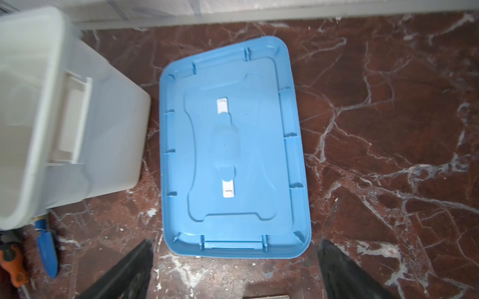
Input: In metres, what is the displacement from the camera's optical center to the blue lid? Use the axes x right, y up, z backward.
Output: (0.004, -0.089, -0.285)
